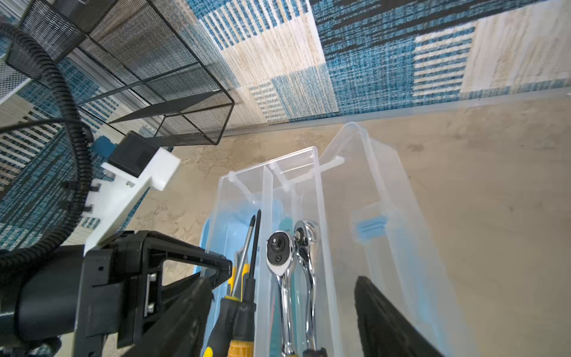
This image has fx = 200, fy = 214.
In the real scene, the spot at (291, 242) and the spot at (407, 147) are separated by 27.6 centimetres, point to point.
In the real scene, the spot at (443, 92) and the spot at (112, 289) are separated by 50.1 centimetres, point to point.
In the real scene, the spot at (452, 139) and the spot at (463, 305) are separated by 21.4 centimetres, point to point.
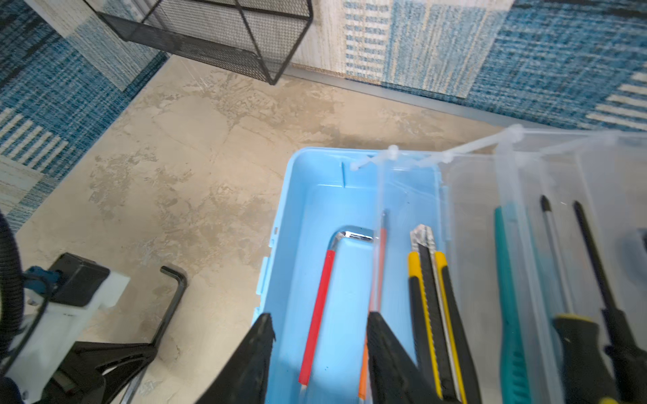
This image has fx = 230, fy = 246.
In the real scene, the spot at (419, 99) and the spot at (261, 311) are separated by 35.7 centimetres, point to point.
In the real scene, the spot at (292, 102) and the spot at (586, 245) are separated by 37.4 centimetres, point to point.
In the real scene, the spot at (58, 134) and the spot at (387, 277) are separated by 63.6 centimetres, point to point.
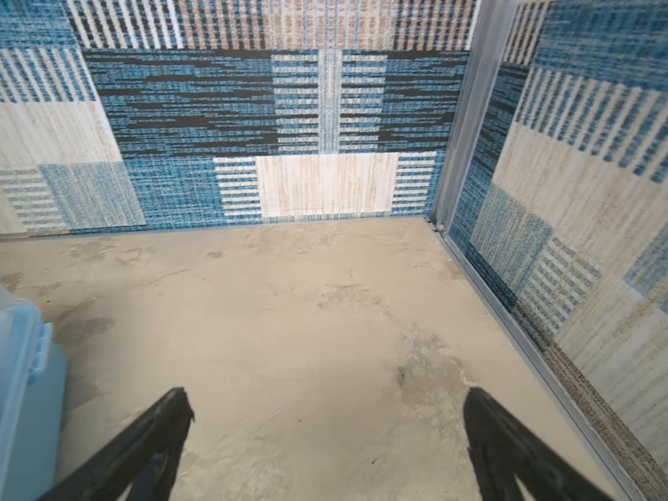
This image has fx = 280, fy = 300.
In the real scene, the spot at (380, 46) and the spot at (350, 39) are separated by 4.5 centimetres, point to point.
In the real scene, the spot at (247, 332) and the spot at (93, 45) are separated by 41.5 centimetres, point to point.
In the real scene, the spot at (35, 393) and the spot at (191, 228) are separated by 34.3 centimetres, point to point.
